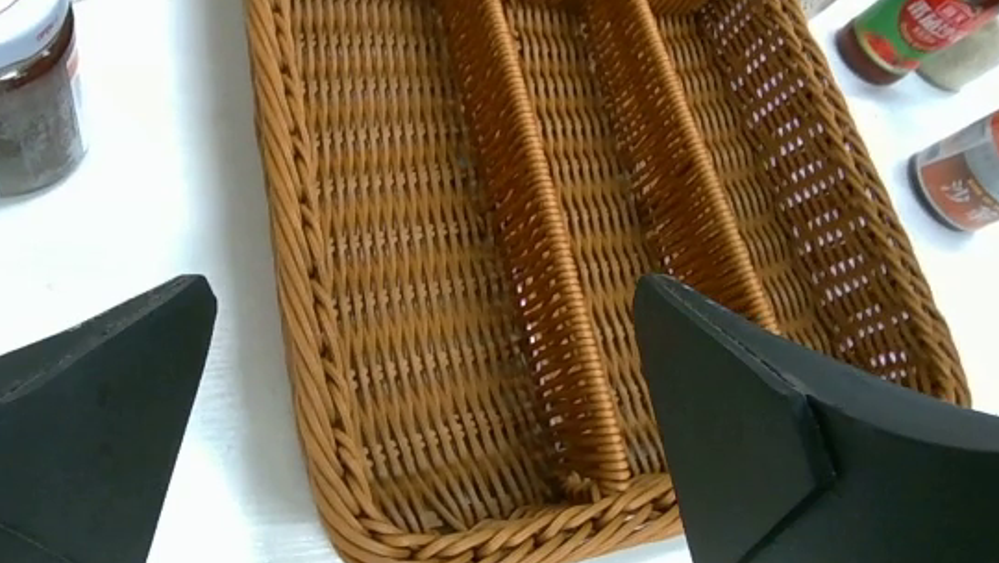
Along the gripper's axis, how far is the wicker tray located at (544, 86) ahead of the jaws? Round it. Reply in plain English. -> Looking down the gripper's axis, the fingertips are behind the wicker tray located at (544, 86) by 21 centimeters.
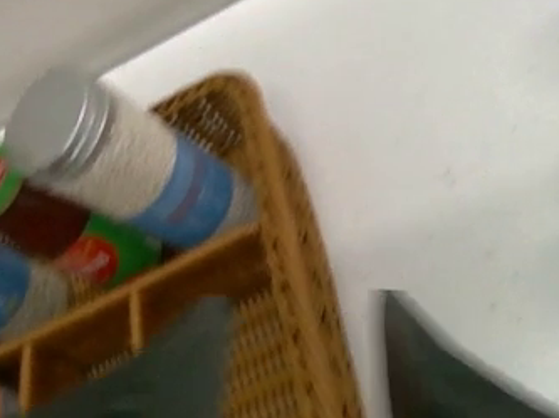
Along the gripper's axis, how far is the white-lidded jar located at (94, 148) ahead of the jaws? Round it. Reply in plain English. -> Looking down the gripper's axis, the fingertips are behind the white-lidded jar located at (94, 148) by 14 centimeters.
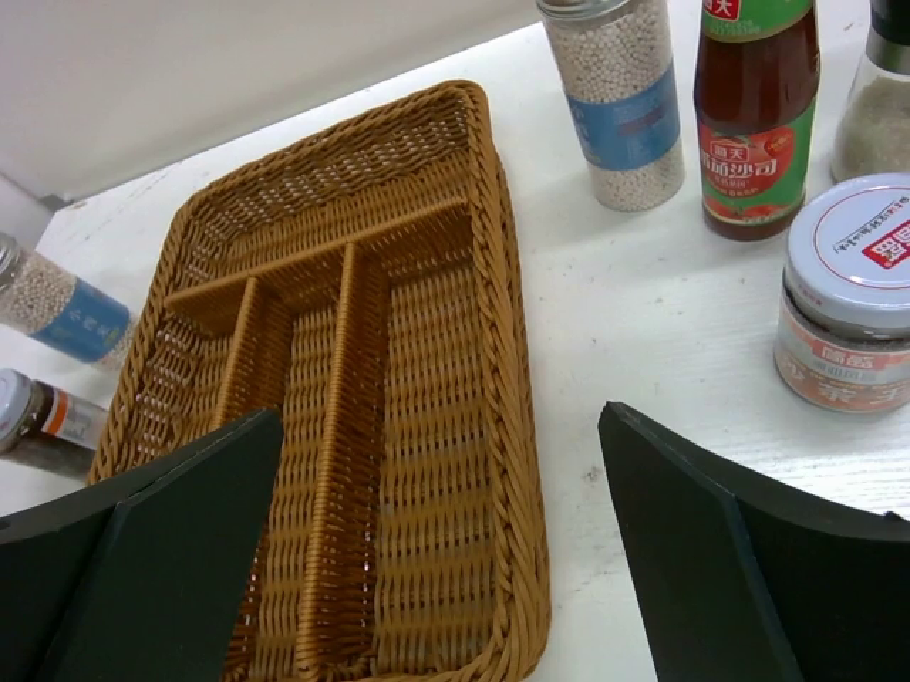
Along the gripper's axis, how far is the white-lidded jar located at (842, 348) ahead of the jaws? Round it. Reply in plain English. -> Looking down the gripper's axis, the fingertips are behind the white-lidded jar located at (842, 348) by 5 centimeters.
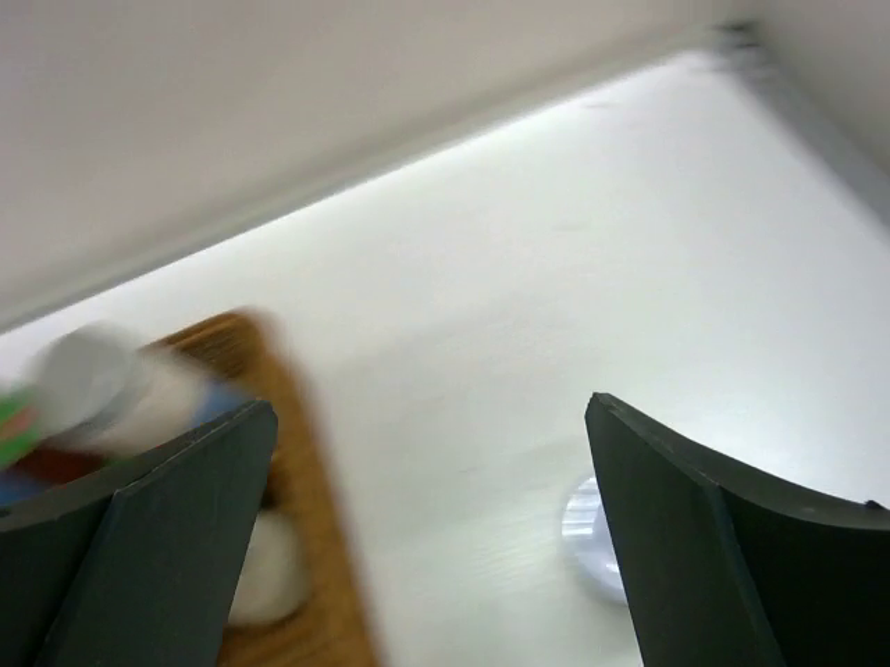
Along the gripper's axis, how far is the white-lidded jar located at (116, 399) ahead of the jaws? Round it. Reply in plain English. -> Looking down the gripper's axis, the fingertips are behind the white-lidded jar located at (116, 399) by 7 centimeters.
